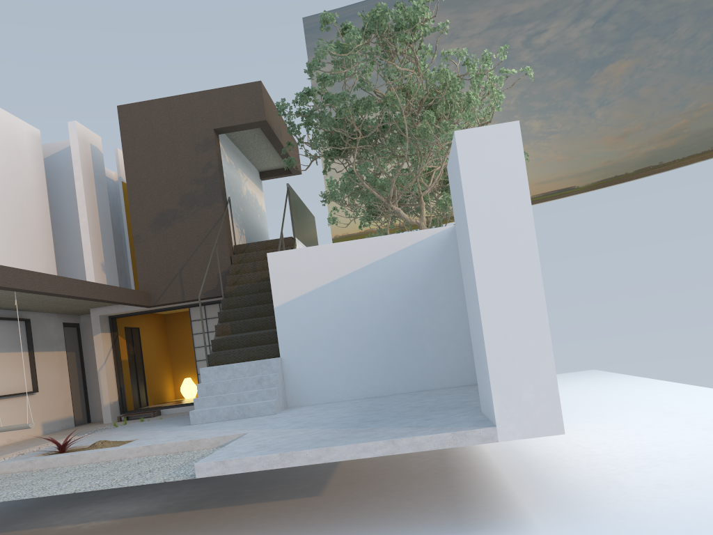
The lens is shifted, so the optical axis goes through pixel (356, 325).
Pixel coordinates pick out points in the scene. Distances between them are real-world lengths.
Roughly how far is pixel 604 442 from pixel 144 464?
509cm

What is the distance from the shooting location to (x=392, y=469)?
726 cm

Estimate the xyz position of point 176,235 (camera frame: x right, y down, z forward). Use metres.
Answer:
(-3.28, -1.65, 11.20)

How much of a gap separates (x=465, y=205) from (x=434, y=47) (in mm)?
20021

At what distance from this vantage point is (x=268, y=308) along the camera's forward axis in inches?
385

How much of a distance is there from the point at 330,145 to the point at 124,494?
6466 mm

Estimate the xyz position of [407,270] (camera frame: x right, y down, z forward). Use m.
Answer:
(0.72, -0.78, 8.68)

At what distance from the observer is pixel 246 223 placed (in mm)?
12723

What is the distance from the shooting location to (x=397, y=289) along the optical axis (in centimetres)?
868

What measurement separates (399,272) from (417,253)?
1.18 ft

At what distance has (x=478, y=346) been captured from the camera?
503cm

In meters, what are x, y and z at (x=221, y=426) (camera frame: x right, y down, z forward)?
(-1.63, 1.21, 7.39)

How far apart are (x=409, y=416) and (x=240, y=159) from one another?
29.0 feet

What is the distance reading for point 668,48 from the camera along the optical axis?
1825cm

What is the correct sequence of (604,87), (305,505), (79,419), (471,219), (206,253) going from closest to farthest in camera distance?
(471,219), (305,505), (206,253), (79,419), (604,87)

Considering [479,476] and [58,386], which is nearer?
[479,476]

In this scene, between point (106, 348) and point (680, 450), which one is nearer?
point (680, 450)

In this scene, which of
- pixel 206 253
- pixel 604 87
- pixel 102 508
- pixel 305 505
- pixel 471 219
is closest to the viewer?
pixel 471 219

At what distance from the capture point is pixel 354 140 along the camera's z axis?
10554 mm

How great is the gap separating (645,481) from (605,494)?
50cm

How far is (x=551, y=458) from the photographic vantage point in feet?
22.0

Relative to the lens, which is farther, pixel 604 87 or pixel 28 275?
pixel 604 87

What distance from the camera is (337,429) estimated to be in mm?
5659
